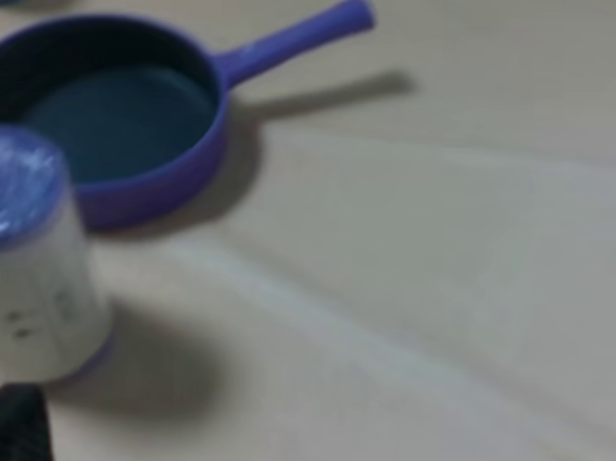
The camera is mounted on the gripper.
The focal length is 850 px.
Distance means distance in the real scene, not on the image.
The straight-line distance between pixel (555,248) and pixel (105,358) is 23.8 centimeters.
The distance between the lens and pixel (105,358) is 40.8 centimeters.
Pixel (186,365) has a depth from the camera of 40.7 centimeters.
Pixel (402,190) sits 47.9 centimeters from the camera.
From where the picture was taken, pixel (555,248) is about 45.5 centimeters away.
